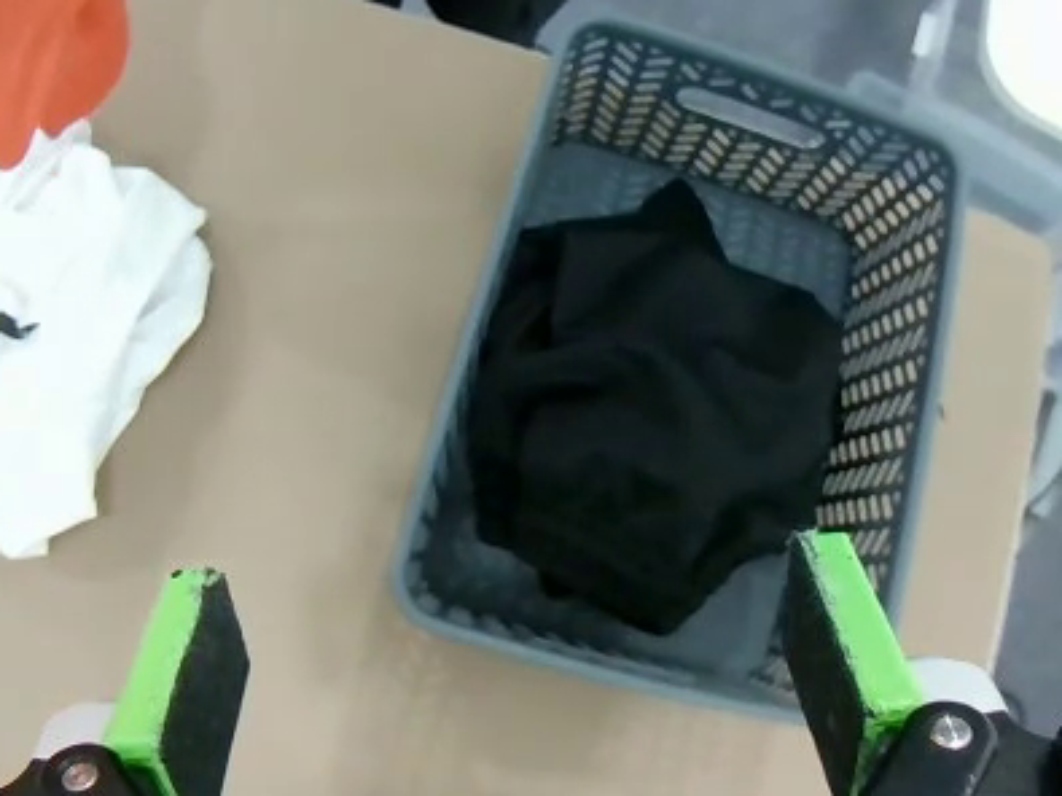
The black cloth at (654, 388) is how far from the camera? Roughly is fine. 40 centimetres
What does the black cloth at (654, 388) measure across? Roughly is fine. 16 centimetres
What's the depth to the basket at (829, 194)? Roughly is fine. 56 centimetres
